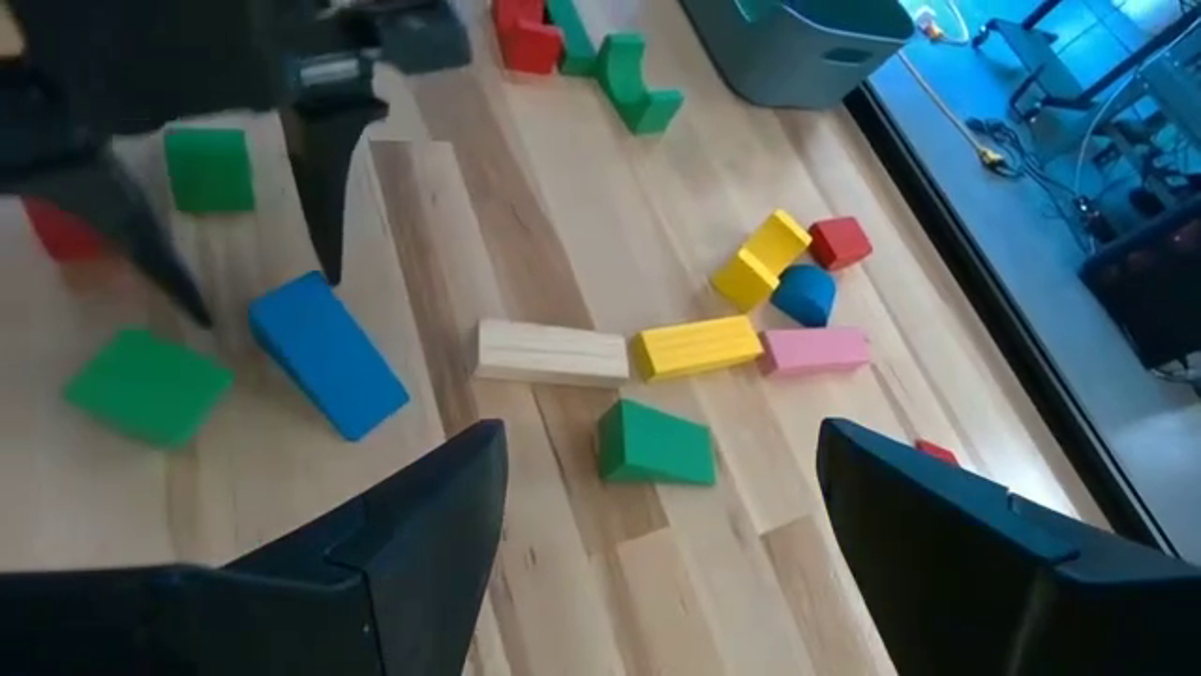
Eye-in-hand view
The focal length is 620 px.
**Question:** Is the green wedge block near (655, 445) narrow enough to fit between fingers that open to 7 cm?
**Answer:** yes

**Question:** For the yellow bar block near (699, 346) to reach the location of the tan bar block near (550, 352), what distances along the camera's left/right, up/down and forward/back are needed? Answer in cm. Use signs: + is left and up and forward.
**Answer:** +7.3, -0.2, -3.7

